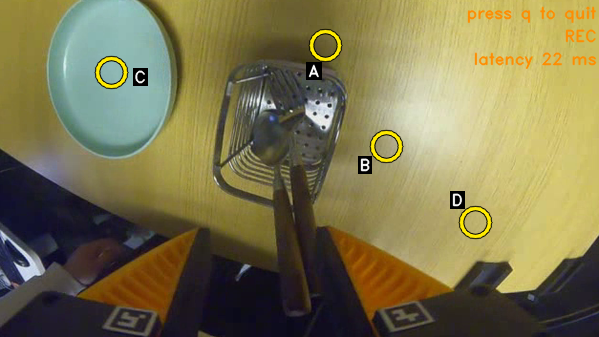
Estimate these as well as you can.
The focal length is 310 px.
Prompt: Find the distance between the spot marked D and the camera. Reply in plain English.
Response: About 0.283 meters from the camera.

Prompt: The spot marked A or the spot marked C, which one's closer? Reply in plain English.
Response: That would be the spot marked A.

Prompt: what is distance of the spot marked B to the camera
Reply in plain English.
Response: It's roughly 0.268 meters from the lens.

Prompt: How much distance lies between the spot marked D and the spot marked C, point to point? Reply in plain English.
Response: Looks like 0.432 meters.

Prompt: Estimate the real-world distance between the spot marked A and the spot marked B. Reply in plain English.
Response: ~0.113 meters

